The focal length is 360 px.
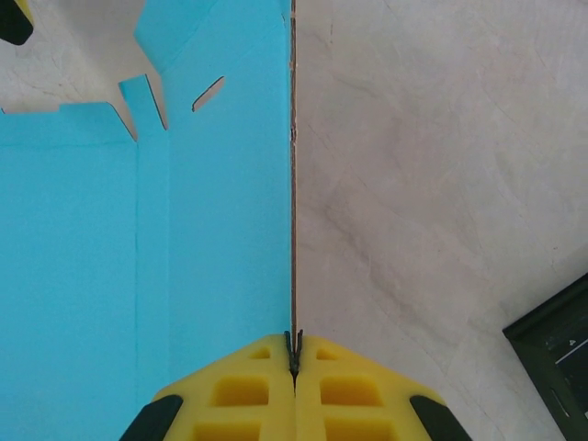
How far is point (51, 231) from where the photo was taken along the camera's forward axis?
233mm

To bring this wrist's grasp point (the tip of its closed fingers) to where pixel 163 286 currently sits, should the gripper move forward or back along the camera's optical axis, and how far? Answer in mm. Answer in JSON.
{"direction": "forward", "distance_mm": 130}

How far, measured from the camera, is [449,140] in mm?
308

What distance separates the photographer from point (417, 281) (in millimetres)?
290

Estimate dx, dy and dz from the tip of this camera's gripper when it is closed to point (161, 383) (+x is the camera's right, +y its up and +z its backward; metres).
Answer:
(-0.080, -0.064, -0.127)

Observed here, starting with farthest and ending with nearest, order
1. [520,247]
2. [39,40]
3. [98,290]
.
[520,247], [39,40], [98,290]

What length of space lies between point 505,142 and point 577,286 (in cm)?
13.6

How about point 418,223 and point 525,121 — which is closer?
point 418,223

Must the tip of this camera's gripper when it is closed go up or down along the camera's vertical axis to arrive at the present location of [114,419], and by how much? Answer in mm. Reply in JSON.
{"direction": "down", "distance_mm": 87}

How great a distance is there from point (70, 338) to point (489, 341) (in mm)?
309

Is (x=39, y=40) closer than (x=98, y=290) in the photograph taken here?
No

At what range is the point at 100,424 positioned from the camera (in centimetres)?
22.0

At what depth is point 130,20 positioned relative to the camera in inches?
11.09

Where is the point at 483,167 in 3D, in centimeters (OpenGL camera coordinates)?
(16.8, 4.7, -31.0)

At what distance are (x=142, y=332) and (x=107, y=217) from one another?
0.08 meters

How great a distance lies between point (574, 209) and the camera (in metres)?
0.32

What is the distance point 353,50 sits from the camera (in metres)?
0.31

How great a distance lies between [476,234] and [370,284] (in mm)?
102

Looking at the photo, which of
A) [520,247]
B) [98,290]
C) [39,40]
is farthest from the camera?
[520,247]

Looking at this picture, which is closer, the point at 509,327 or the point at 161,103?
the point at 161,103

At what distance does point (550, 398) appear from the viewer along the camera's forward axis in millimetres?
279

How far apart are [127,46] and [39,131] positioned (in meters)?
0.10

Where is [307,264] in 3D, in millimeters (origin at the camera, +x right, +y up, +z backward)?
(14, -33, -280)

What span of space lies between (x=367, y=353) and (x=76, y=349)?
202 millimetres

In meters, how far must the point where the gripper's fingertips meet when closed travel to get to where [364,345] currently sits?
0.20

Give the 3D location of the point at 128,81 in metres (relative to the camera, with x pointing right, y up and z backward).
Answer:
(-0.120, 0.104, -0.266)

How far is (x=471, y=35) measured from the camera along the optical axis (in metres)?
0.32
